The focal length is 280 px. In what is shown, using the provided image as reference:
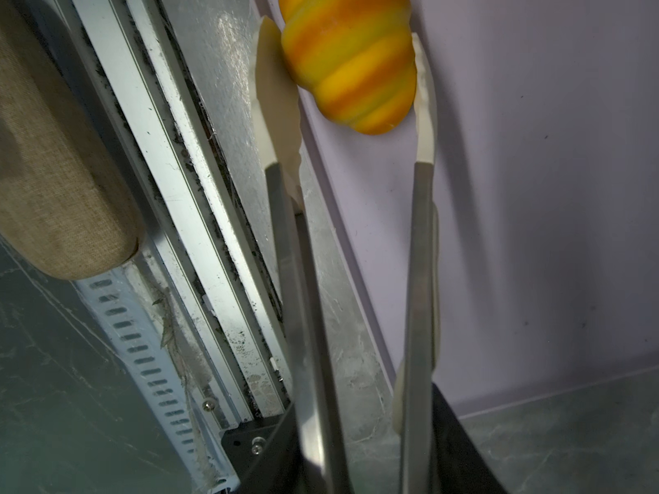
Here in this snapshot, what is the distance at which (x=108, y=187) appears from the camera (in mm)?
180

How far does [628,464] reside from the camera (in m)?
0.23

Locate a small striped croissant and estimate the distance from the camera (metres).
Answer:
(351, 64), 0.123 metres

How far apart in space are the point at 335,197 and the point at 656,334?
270 millimetres

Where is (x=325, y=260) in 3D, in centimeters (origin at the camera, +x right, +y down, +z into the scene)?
(-0.1, 0.9, 20.8)

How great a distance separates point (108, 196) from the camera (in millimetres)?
179

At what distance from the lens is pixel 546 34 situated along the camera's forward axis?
0.14 m

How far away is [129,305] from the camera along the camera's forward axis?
0.23m

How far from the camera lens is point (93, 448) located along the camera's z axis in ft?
0.94

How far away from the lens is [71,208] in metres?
0.17

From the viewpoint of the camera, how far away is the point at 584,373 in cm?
20.6

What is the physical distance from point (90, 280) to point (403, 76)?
0.833 feet

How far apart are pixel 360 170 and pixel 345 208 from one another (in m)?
0.03

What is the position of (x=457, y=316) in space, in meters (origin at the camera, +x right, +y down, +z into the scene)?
(0.100, 0.050, 0.205)

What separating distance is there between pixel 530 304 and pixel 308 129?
0.20 meters

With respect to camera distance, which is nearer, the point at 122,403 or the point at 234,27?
the point at 234,27

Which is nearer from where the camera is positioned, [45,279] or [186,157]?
[186,157]
